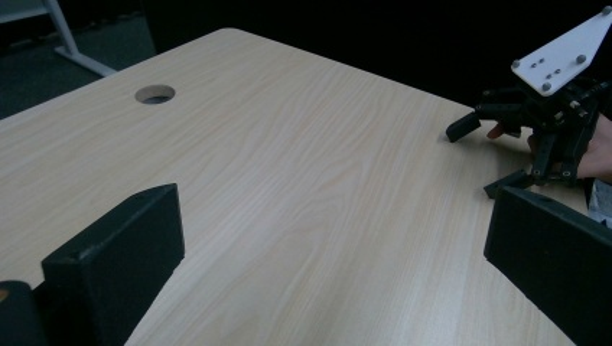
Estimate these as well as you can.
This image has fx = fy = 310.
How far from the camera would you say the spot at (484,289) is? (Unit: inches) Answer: 10.1
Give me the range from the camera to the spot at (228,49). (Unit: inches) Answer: 20.6
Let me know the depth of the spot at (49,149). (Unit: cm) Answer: 32.3
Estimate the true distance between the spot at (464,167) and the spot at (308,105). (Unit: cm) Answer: 21.0
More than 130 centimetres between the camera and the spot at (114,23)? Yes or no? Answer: yes
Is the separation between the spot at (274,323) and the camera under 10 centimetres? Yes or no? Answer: no
